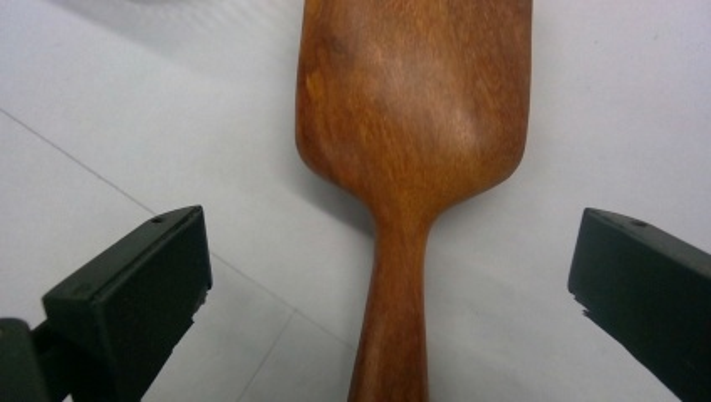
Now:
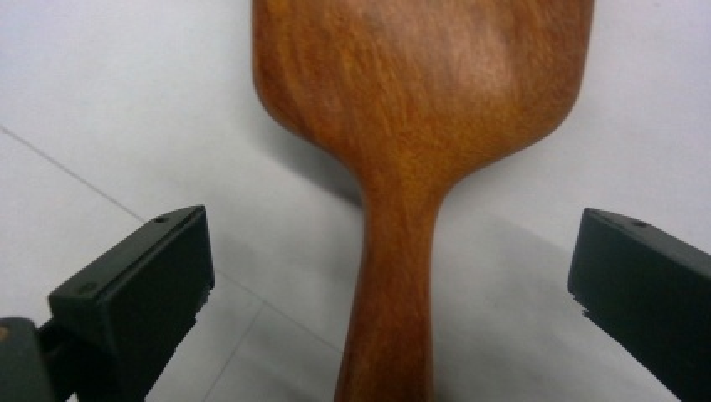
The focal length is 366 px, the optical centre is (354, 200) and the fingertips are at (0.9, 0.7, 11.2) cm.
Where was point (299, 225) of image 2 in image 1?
[324, 249]
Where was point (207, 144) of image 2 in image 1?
[252, 187]
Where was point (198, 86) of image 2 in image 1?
[248, 143]
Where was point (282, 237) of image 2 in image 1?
[310, 258]
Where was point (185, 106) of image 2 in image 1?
[236, 158]
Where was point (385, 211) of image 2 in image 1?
[390, 233]
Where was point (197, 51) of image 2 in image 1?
[247, 118]
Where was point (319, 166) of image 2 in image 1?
[340, 205]
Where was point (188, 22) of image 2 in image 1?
[242, 97]
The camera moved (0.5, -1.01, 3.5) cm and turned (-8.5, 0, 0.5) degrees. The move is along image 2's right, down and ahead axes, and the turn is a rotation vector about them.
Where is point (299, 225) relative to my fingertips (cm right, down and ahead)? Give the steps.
In image 1: (324, 249)
Lens distortion: small
Without the rotation = (324, 249) rotated by (8.5, 0, -0.5) degrees = (324, 195)
Parallax in y = 195 - 225 = -30 px
Pixels from centre = 195 - 200 = -5 px
Depth = (focal length * move down - pixels from centre * move ahead) / parallax = (366 * (-1.01) - (-5) * 3.5) / (-30) = (-369.66 - (-17.5)) / (-30) = -352.16 / (-30) = 11.7 cm
Right of the camera = (x - centre x) * depth / focal length = (299 - 354) * 11.7 / 366 = -1.8 cm
Down from the camera = (y - centre y) * depth / focal length = (225 - 200) * 11.7 / 366 = 0.8 cm
Offset = (right, down, depth) - fingertips = (-1.8, 0.8, 11.7) - (0.9, 0.7, 11.2) = (-2.7, 0.1, 0.5) cm
Is that point where the fingertips would close? maybe
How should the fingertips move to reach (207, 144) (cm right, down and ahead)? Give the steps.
In image 1: (252, 187)
Lens distortion: small
Without the rotation = (252, 187) rotated by (8.5, 0, -0.5) degrees = (250, 133)
Parallax in x = 250 - 207 = 43 px
Pixels from centre = 250 - 354 = -104 px
Depth = (focal length * move right - pixels from centre * move ahead) / parallax = (366 * 0.5 - (-104) * 3.5) / 43 = (183 - (-364)) / 43 = 547 / 43 = 12.7 cm
Right of the camera = (x - centre x) * depth / focal length = (207 - 354) * 12.7 / 366 = -5.1 cm
Down from the camera = (y - centre y) * depth / focal length = (144 - 200) * 12.7 / 366 = -1.9 cm
Offset = (right, down, depth) - fingertips = (-5.1, -1.9, 12.7) - (0.9, 0.7, 11.2) = (-6.0, -2.6, 1.5) cm
Is that point where the fingertips would close? no
